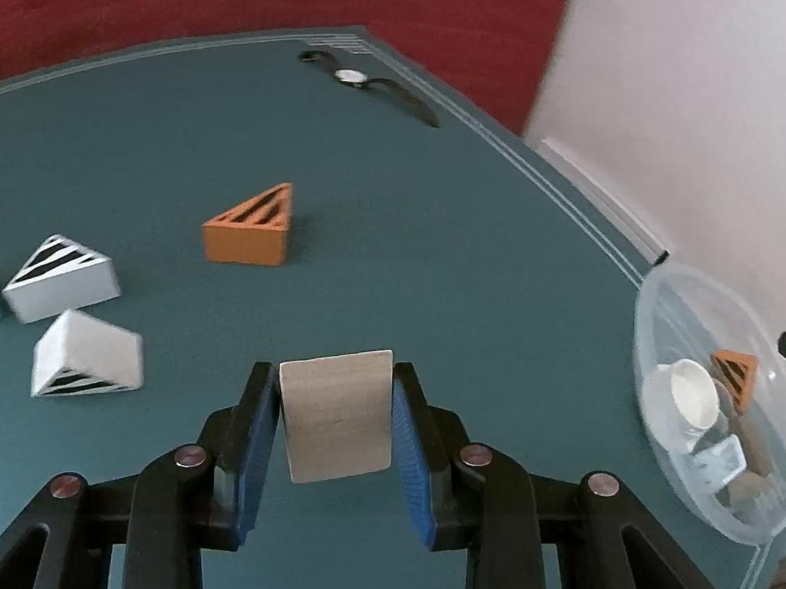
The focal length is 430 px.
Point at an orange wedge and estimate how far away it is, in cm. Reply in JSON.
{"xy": [251, 230], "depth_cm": 21.5}
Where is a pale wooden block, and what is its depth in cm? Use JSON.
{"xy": [336, 412], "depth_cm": 11.0}
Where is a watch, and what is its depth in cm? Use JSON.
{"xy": [355, 76], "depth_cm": 41.7}
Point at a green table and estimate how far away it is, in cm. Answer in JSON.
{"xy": [405, 205], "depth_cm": 29.5}
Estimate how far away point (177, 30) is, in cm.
44.2
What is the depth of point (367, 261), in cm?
25.3
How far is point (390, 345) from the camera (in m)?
0.215
